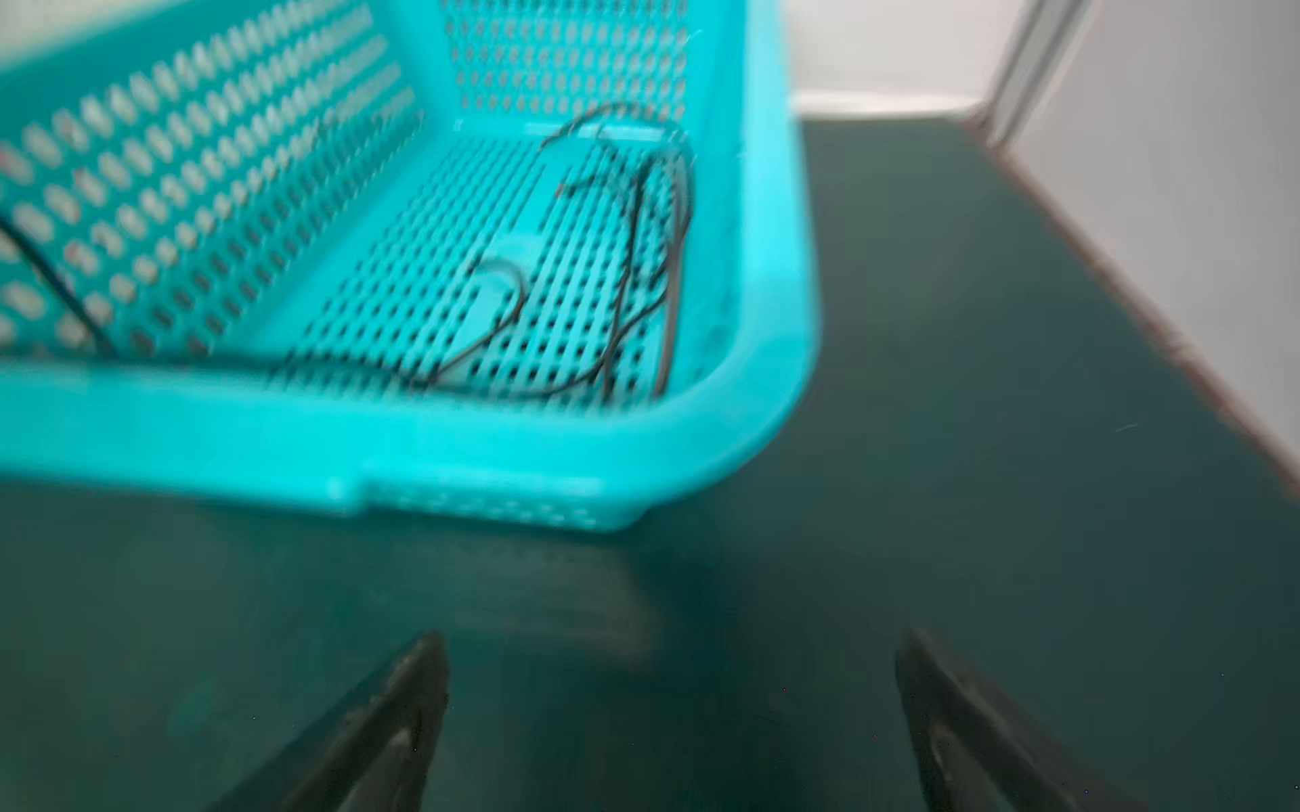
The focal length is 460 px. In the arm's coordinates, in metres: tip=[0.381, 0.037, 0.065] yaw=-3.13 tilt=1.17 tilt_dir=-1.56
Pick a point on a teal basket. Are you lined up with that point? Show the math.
Teal basket: pixel (273, 173)
Going straight down, the gripper lands at: (662, 700)
Gap right in the image ≈ -0.190 m
Gap up in the image ≈ 0.199 m
Image right, in the arm's axes = (cos(yaw), sin(yaw)) = (cos(-3.13), sin(-3.13)) = (-1.000, -0.012)
Image up, in the arm's axes = (-sin(yaw), cos(yaw)) = (0.012, -1.000)
Move = gap right · image right + gap up · image up = -0.190 · (-1.000, -0.012) + 0.199 · (0.012, -1.000) = (0.192, -0.197) m
Target = tip + move = (0.381, 0.037) + (0.192, -0.197) = (0.573, -0.160) m
Length of the move = √(0.192² + (-0.197)²) = 0.275 m
Lined up (within 0.02 m)? 0.275 ≥ 0.02, so no
